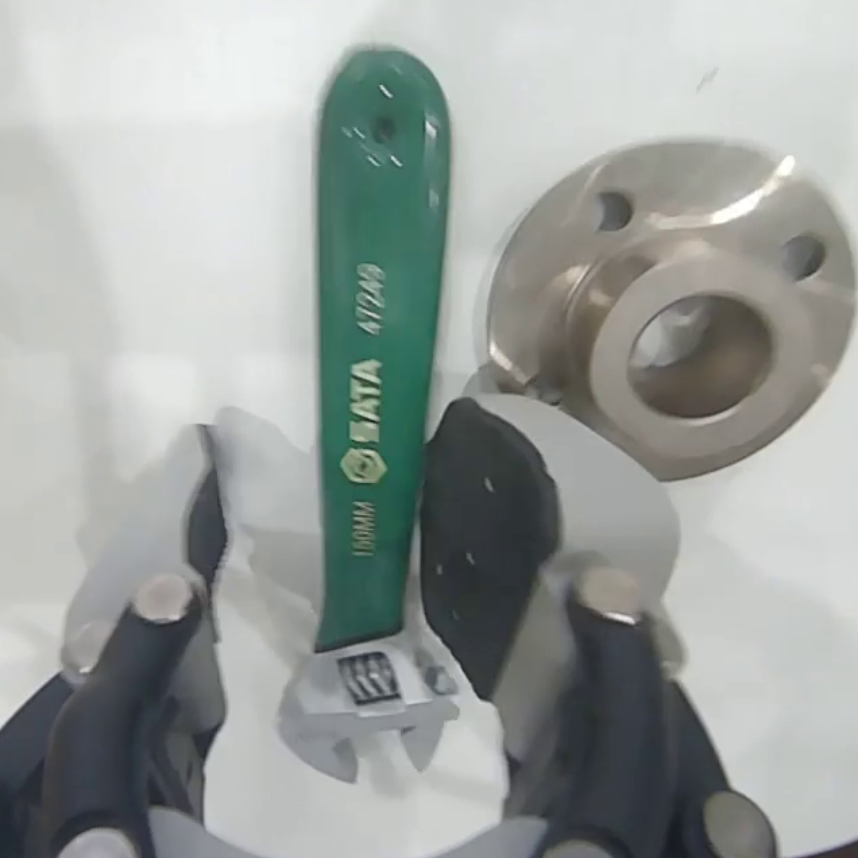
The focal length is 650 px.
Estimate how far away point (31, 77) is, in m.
0.11
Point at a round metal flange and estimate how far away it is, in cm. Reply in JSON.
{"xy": [676, 296], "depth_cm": 9.2}
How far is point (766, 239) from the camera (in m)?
0.09
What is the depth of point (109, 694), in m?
0.07
